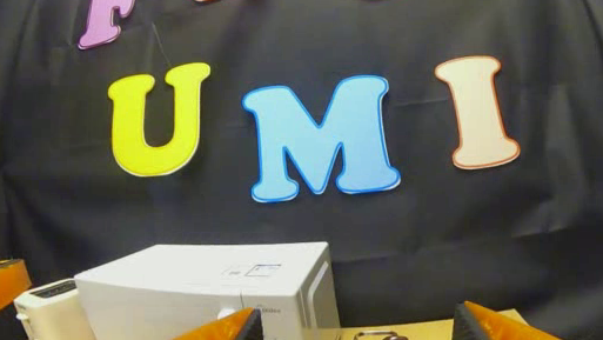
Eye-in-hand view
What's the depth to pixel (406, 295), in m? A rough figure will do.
0.79
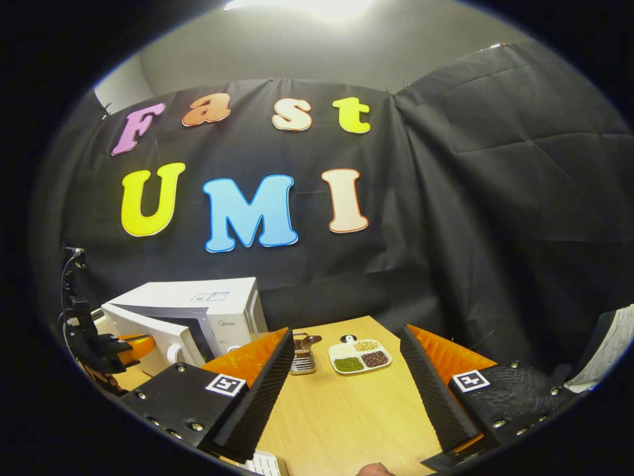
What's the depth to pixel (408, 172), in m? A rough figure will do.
0.87
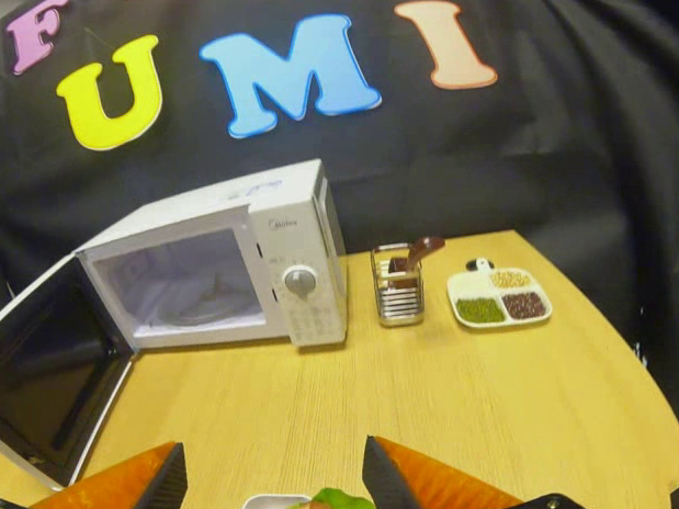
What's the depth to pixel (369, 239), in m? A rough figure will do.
0.81
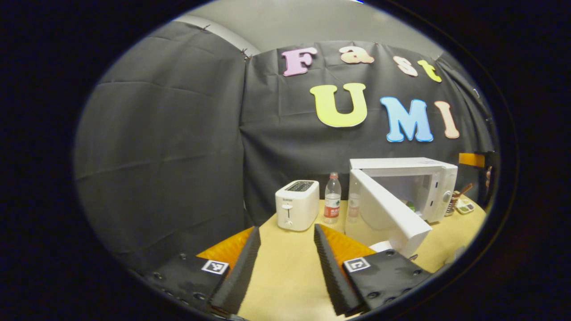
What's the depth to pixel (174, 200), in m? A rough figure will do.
0.50
